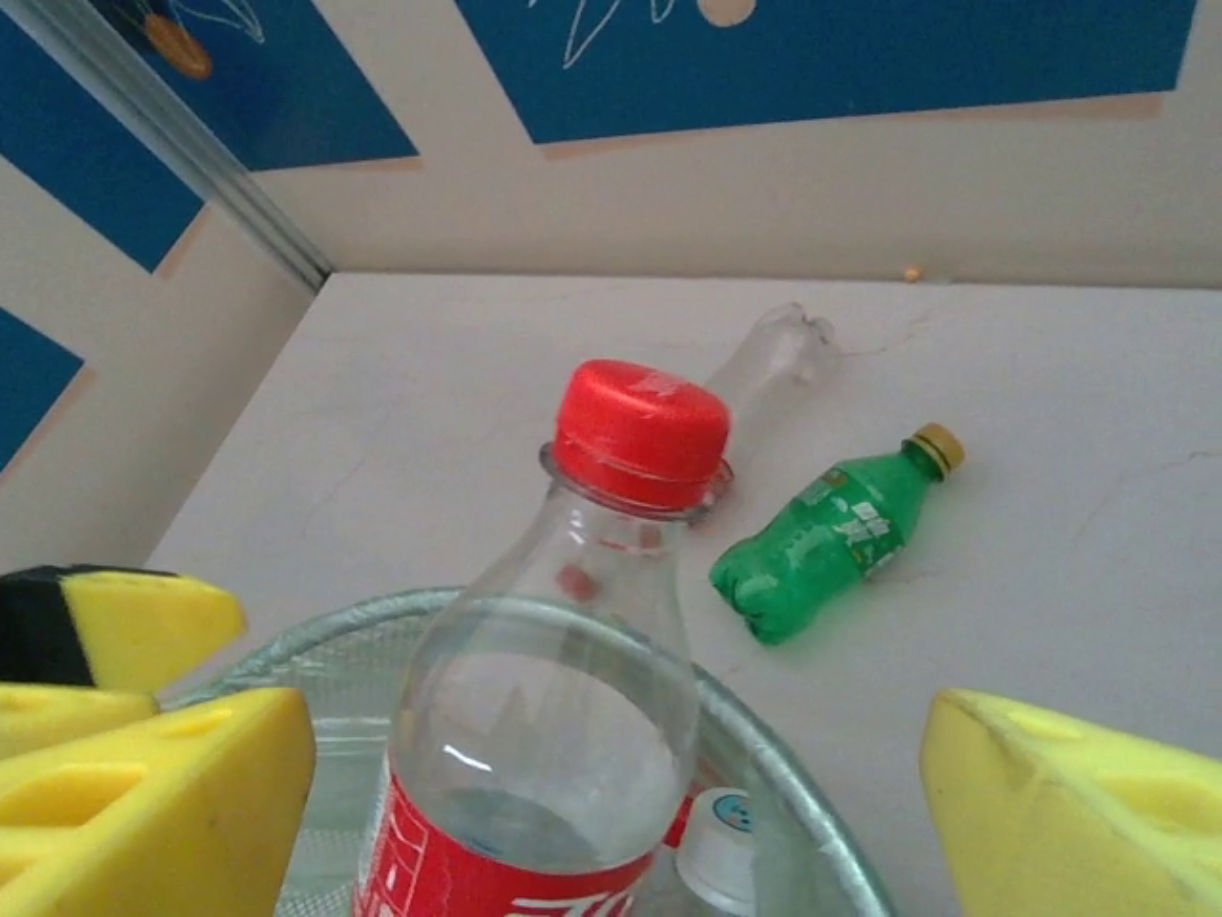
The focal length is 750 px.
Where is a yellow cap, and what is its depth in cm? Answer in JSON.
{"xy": [940, 444], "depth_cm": 42.8}
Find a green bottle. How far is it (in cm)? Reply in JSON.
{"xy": [854, 516], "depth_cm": 40.9}
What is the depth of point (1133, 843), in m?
0.06
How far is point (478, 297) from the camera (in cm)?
73.4
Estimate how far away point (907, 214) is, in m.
0.52
